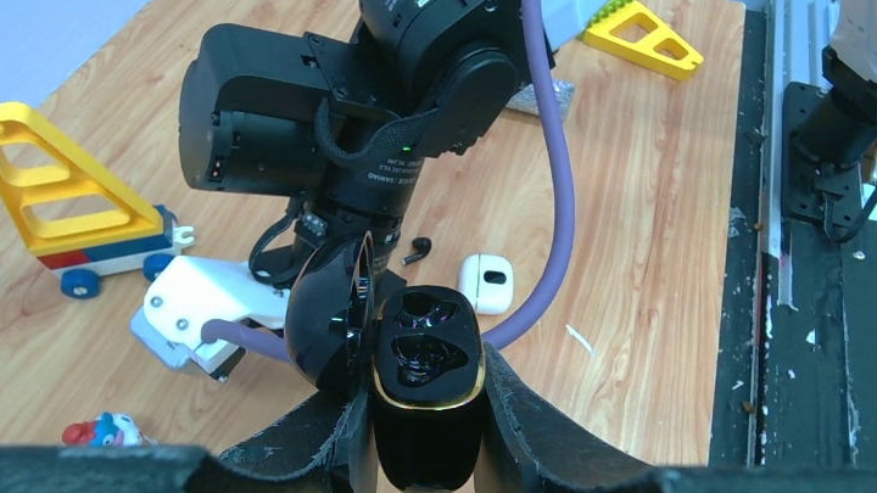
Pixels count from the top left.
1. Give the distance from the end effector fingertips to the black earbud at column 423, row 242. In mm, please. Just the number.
323
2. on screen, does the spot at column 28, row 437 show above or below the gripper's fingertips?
below
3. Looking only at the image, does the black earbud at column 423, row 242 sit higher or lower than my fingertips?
higher
